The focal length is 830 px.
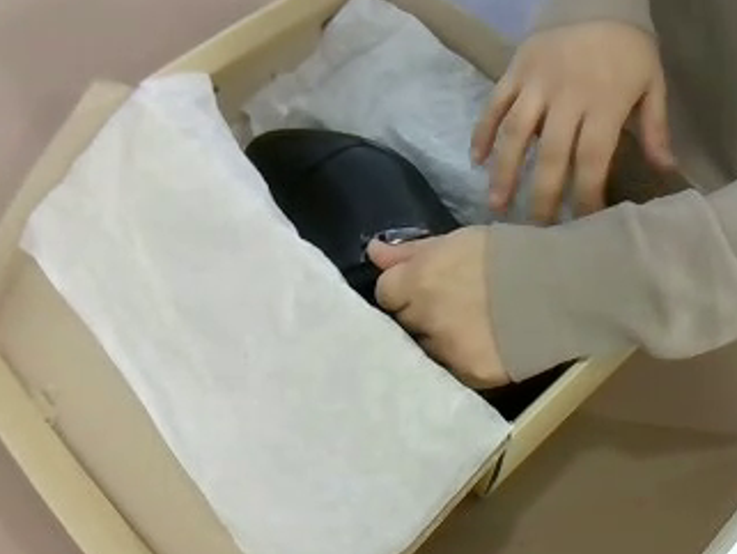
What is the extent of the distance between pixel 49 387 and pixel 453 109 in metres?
0.33

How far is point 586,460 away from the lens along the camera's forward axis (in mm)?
518

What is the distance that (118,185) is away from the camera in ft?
1.70

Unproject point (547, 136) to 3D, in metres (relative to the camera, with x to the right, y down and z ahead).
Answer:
(0.102, -0.083, 0.472)

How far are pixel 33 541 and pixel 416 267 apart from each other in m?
0.30

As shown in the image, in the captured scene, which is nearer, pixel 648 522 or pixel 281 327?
pixel 281 327

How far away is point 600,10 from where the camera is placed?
48.1 centimetres

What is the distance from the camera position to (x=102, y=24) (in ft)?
2.42

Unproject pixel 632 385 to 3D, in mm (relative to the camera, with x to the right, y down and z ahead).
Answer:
(180, 72, 546)

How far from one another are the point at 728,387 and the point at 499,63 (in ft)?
0.92

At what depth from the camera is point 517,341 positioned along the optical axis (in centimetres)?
42.5

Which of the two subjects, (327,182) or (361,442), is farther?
(327,182)

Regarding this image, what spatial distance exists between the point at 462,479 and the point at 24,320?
1.157 feet

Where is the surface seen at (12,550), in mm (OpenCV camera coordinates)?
(-238, 170, 493)

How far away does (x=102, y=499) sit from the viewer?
506 mm

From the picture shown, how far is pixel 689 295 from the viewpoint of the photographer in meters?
0.39

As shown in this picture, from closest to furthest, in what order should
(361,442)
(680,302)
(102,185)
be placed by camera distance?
(680,302)
(361,442)
(102,185)

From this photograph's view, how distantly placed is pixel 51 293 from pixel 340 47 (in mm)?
273

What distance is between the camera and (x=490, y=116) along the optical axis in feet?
1.62

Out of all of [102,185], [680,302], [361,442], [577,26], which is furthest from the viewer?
[102,185]

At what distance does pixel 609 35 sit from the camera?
1.548ft

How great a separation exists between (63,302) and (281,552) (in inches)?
9.92
